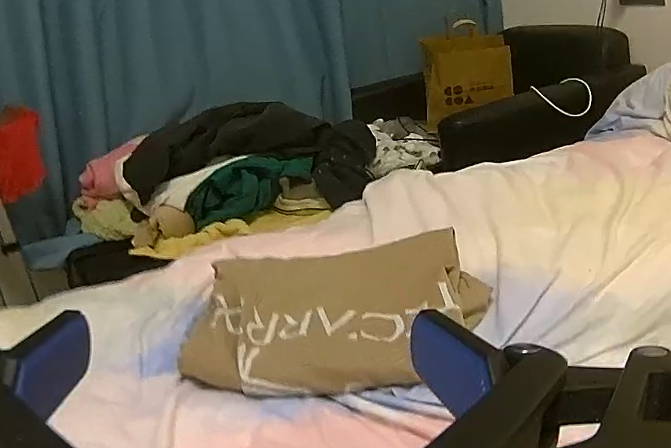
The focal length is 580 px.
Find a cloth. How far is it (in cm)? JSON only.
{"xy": [322, 324], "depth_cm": 48.1}
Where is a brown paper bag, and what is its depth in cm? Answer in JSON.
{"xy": [466, 69], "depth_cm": 151.5}
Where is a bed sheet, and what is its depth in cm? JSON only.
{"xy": [605, 247], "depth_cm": 52.0}
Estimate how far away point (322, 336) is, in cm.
47.0
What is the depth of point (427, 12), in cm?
168.1
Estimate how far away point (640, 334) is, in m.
0.40
